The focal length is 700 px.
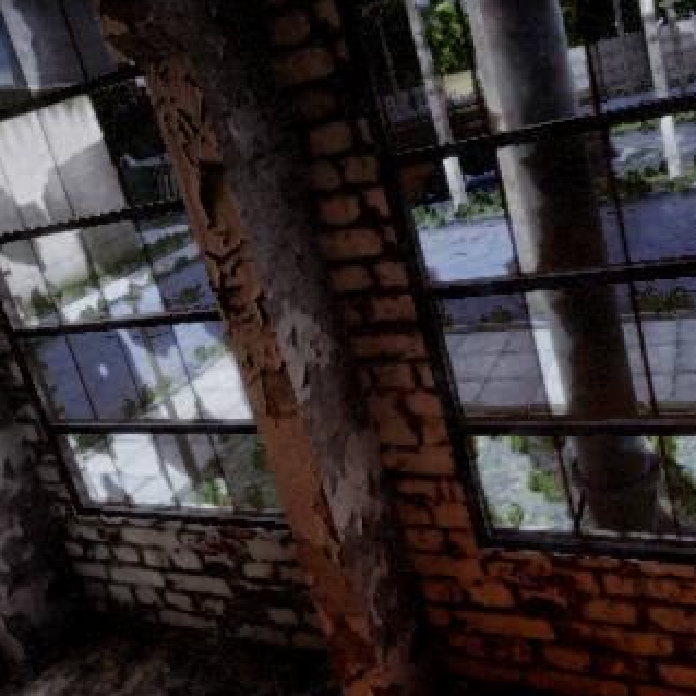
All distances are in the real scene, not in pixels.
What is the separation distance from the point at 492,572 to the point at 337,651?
1287 mm

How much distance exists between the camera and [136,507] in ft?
25.0

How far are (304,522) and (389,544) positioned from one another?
862 mm

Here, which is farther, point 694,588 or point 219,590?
point 219,590

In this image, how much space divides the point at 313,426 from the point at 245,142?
194 cm

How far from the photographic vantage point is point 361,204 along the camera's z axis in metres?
4.75

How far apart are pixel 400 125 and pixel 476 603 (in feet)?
72.1

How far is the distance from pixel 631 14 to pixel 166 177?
3257 centimetres

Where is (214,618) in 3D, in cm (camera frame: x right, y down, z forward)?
(-131, 260, 763)

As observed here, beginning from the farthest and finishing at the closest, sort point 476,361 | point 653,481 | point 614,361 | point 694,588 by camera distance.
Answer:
point 476,361, point 653,481, point 614,361, point 694,588

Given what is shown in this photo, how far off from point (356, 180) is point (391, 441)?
2075mm

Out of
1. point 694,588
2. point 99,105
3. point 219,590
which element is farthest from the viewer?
point 99,105

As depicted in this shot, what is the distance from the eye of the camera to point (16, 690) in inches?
315

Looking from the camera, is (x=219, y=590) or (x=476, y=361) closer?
(x=219, y=590)

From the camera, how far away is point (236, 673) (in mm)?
7230

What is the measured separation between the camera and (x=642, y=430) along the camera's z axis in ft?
15.2

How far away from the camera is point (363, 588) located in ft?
17.6

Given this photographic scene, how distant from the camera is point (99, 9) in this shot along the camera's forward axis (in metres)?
3.80

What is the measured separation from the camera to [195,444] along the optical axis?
13.1 meters

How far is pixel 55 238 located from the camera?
29042mm

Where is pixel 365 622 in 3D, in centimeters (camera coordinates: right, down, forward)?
(14, 188, 536)

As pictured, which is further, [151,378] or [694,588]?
[151,378]

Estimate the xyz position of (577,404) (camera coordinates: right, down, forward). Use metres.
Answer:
(1.90, 0.42, 5.85)
